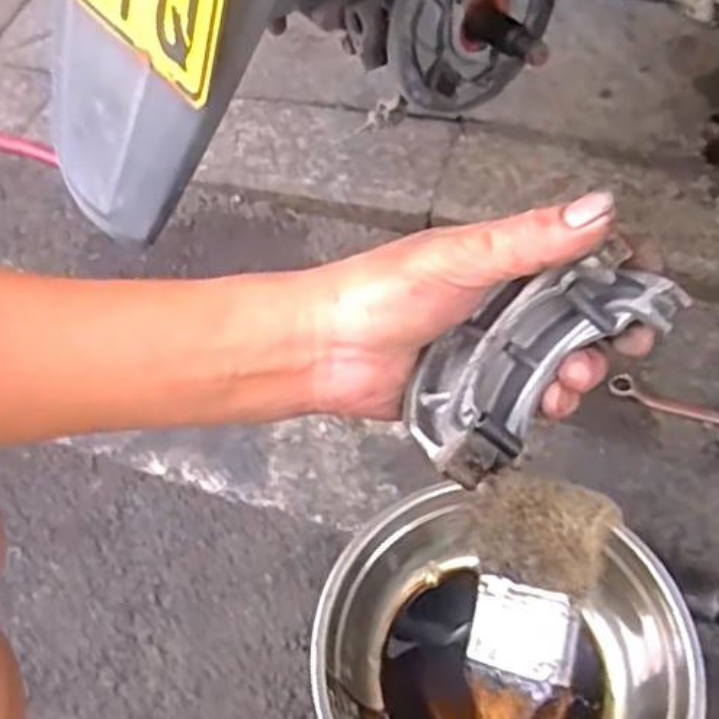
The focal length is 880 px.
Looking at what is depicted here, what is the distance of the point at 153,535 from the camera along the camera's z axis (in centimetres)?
72.7

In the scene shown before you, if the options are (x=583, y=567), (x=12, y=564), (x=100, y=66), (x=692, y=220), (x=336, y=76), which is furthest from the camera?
(x=336, y=76)

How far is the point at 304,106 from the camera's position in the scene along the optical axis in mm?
926

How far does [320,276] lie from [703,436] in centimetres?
51.5

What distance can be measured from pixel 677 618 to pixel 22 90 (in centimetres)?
88.4

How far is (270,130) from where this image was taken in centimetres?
90.4

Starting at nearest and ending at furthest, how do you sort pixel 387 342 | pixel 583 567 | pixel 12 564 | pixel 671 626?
pixel 583 567, pixel 387 342, pixel 671 626, pixel 12 564

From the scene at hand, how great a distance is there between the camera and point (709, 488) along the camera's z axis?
2.385ft

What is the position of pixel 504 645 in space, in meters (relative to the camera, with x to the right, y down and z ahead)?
(0.049, 0.097, 0.301)

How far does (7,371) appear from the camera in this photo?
314 millimetres

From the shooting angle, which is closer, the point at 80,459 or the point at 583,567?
the point at 583,567

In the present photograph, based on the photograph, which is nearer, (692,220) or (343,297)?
(343,297)

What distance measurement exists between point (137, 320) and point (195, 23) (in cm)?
12.5

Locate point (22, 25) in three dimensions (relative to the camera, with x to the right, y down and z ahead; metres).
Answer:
(-0.415, -0.412, 1.056)

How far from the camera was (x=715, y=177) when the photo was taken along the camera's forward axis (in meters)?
0.828

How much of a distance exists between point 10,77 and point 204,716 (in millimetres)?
764

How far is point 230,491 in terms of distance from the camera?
0.743 meters

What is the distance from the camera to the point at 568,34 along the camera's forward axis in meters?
0.944

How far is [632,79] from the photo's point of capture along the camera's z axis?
88.9cm

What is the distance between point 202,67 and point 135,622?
476mm

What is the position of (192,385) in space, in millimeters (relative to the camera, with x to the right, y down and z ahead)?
(-64, 10, 337)

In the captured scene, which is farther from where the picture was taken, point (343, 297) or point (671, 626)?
point (671, 626)

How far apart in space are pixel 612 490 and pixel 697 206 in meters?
0.285
